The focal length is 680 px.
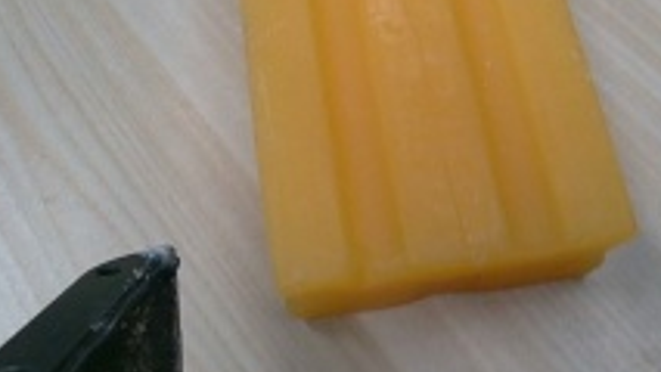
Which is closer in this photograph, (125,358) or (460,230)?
(125,358)

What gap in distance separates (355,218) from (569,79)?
5.3 cm

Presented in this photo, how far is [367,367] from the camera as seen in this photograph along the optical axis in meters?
0.15

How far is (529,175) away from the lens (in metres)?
0.13

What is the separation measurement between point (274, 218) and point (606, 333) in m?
0.08

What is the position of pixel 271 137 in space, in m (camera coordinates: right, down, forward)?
(-0.011, -0.009, 0.136)

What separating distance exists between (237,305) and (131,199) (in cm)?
3.8

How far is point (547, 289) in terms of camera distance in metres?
0.15

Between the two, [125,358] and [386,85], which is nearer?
[125,358]

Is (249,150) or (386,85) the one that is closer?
(386,85)

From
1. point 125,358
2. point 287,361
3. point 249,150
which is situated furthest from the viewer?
point 249,150

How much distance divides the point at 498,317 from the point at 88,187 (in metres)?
0.10

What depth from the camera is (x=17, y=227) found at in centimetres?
16.5

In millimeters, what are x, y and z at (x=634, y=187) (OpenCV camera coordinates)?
(74, 0, 160)

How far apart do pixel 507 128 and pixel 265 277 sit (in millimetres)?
64

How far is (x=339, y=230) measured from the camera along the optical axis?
5.07 inches

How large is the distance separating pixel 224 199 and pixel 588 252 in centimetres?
8.4

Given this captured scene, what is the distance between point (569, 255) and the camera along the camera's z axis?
12.7cm

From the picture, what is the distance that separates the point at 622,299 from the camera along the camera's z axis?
150mm

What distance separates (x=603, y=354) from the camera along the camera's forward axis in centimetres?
14.5

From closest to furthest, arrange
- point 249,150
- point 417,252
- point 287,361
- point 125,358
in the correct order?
point 125,358 → point 417,252 → point 287,361 → point 249,150

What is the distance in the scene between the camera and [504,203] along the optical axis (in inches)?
5.09

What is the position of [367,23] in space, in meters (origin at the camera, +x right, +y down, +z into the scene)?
(0.008, -0.034, 0.145)
